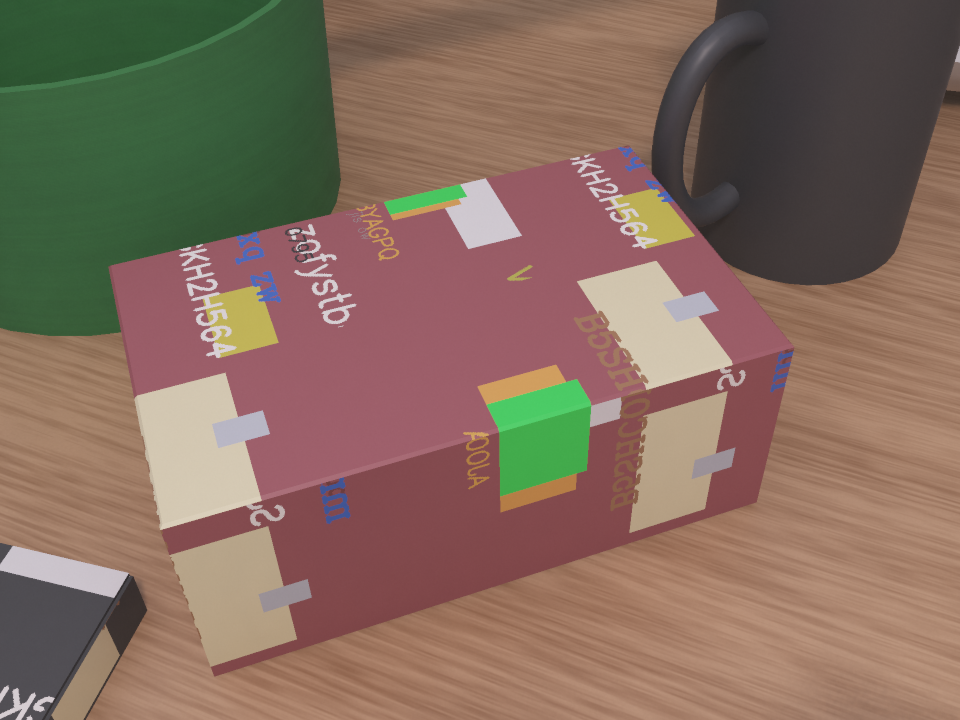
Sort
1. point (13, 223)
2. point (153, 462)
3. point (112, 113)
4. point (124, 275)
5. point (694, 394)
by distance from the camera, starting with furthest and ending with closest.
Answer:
point (13, 223)
point (112, 113)
point (124, 275)
point (694, 394)
point (153, 462)

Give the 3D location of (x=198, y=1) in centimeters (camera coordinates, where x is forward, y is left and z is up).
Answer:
(46.4, 11.7, 14.9)

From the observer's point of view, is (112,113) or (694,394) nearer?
(694,394)

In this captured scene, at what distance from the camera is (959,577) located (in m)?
0.303

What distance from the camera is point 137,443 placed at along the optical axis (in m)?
0.344

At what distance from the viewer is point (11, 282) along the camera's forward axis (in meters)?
0.363

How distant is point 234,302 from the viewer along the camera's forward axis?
0.293m

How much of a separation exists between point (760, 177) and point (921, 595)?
0.143 metres

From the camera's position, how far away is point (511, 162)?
446mm

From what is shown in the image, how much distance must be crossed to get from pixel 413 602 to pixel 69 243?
0.160 meters

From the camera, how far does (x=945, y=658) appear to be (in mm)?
286

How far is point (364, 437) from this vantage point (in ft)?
0.848

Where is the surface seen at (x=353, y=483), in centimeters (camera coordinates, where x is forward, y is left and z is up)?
(25.4, 2.9, -2.8)

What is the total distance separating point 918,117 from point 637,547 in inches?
6.40

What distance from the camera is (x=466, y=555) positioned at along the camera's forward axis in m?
0.288

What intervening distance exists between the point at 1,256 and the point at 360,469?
17.2 centimetres

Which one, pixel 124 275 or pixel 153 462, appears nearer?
pixel 153 462
